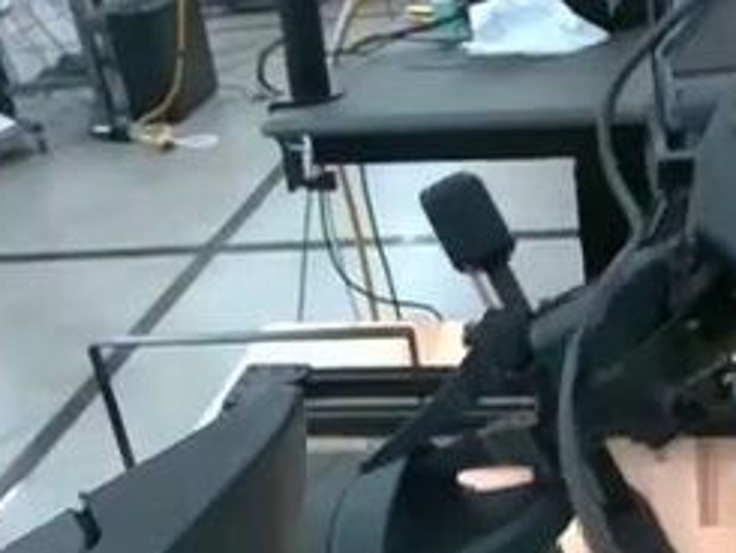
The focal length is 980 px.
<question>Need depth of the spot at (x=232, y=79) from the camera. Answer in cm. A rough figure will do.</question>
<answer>511 centimeters</answer>
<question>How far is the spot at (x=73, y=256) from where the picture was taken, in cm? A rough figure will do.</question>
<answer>346 centimeters</answer>
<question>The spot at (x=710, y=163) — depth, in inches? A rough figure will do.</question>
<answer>13 inches</answer>
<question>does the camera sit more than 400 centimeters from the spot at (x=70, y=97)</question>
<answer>yes</answer>
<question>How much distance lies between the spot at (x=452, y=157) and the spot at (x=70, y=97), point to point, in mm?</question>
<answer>4420 millimeters</answer>
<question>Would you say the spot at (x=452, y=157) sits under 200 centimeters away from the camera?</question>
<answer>yes</answer>
